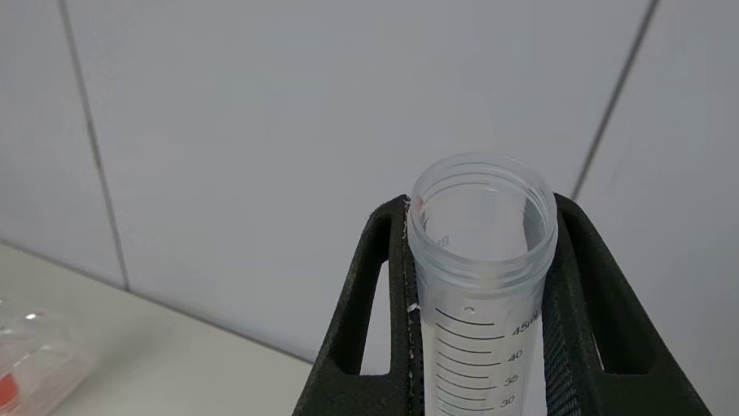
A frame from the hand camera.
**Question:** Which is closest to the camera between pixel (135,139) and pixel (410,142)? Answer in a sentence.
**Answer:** Pixel (410,142) is nearer.

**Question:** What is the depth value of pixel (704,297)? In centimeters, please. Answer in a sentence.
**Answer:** The camera is 34.5 cm from pixel (704,297).

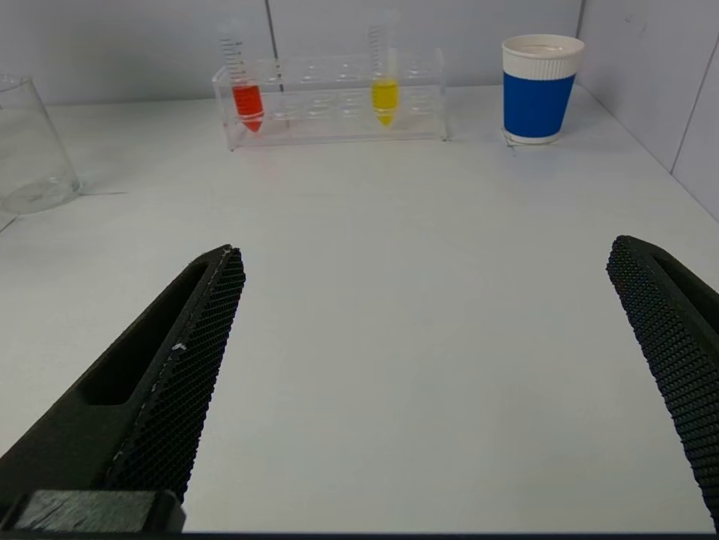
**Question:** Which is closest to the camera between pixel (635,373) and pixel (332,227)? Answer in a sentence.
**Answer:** Pixel (635,373) is nearer.

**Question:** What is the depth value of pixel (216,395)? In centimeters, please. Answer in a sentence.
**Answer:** The camera is 27.3 cm from pixel (216,395).

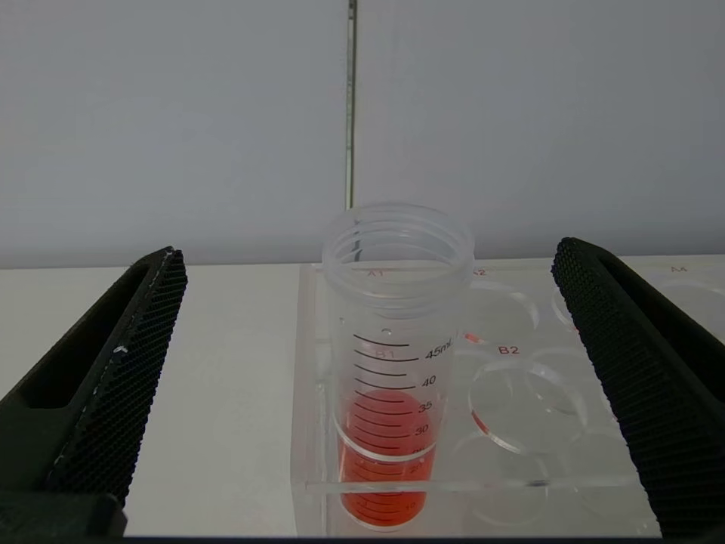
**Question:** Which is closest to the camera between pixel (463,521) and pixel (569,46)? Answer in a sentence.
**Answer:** Pixel (463,521) is nearer.

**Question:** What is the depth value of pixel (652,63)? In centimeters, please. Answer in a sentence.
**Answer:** The camera is 25.0 cm from pixel (652,63).

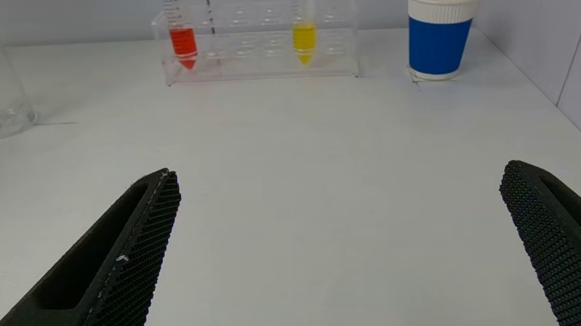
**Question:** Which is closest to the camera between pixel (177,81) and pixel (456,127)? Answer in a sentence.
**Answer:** Pixel (456,127) is nearer.

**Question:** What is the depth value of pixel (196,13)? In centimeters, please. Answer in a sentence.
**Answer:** The camera is 66.5 cm from pixel (196,13).

